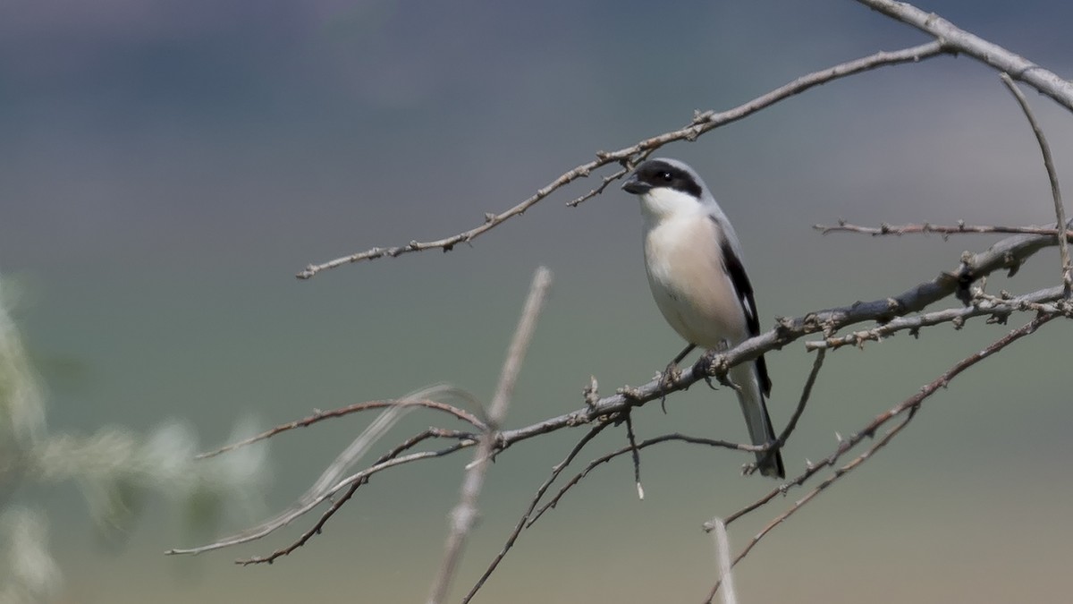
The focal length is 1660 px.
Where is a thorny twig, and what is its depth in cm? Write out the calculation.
Pixel: (644, 149)
Opposite edges: (300, 278), (939, 42)
Apparent size = sqrt((939 - 300)^2 + (278 - 42)^2) = 681 px
Actual size: about 33.6 cm
Depth = focal length * actual size / apparent size = 1660 * 33.6 / 681 = 81.9 cm
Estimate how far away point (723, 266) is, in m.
1.166
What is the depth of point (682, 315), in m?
1.137
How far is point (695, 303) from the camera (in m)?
1.133
